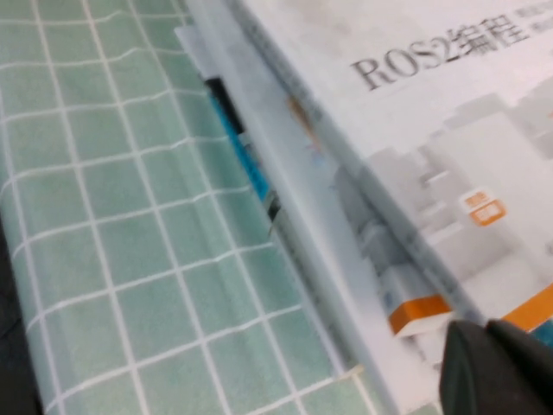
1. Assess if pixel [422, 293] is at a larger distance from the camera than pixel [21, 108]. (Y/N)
N
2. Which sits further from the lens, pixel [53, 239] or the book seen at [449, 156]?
pixel [53, 239]
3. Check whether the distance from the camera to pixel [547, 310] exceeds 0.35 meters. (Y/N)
N
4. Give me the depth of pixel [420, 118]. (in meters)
0.223
